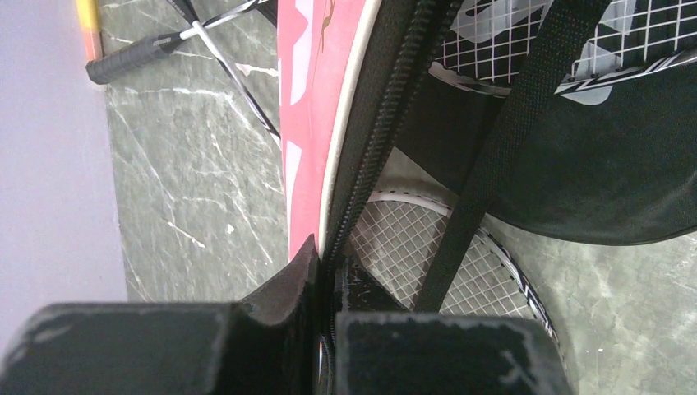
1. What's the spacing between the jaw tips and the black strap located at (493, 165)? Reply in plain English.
approx 11.7 cm
